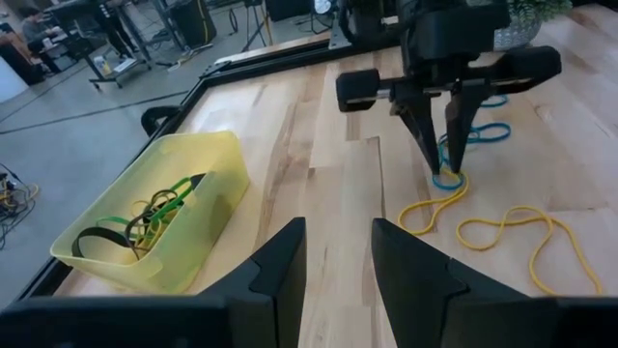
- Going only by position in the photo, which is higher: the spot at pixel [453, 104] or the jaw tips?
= the spot at pixel [453, 104]
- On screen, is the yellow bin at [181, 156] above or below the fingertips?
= above
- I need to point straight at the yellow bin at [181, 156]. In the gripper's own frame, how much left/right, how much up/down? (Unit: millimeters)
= 184 left; 59 down
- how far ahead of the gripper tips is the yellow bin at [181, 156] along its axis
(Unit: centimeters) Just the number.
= 29.9
